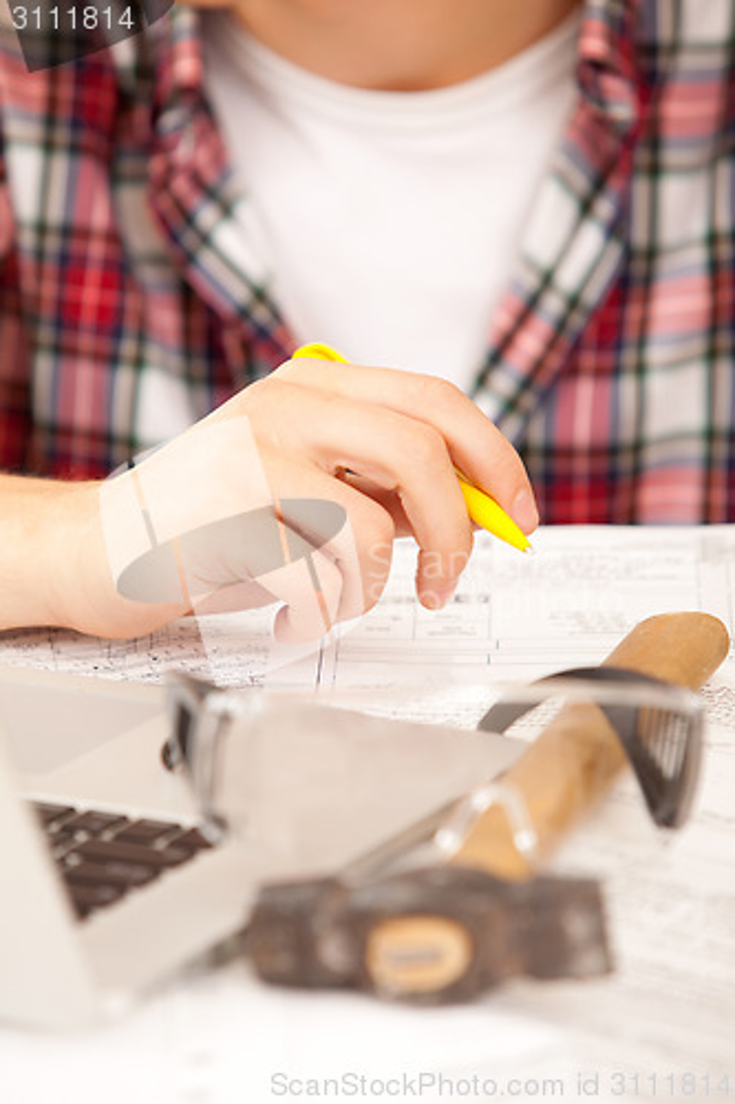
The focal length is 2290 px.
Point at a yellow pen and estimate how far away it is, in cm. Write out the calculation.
Location: (469, 491)
Opposite edges: (303, 345), (528, 550)
Apparent span = sqrt((528 - 303)^2 + (550 - 345)^2) = 304 px
True span ≈ 12.0 cm
Depth = focal length * true span / apparent span = 2290 * 12.0 / 304 = 90.4 cm
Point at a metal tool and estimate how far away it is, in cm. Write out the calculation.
Location: (499, 853)
Opposite edges: (310, 985), (725, 654)
Apparent span = sqrt((725 - 310)^2 + (985 - 654)^2) = 531 px
True span ≈ 14.4 cm
Depth = focal length * true span / apparent span = 2290 * 14.4 / 531 = 62.1 cm
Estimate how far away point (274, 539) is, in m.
0.893
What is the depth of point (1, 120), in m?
1.325
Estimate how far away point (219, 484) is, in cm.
89.1
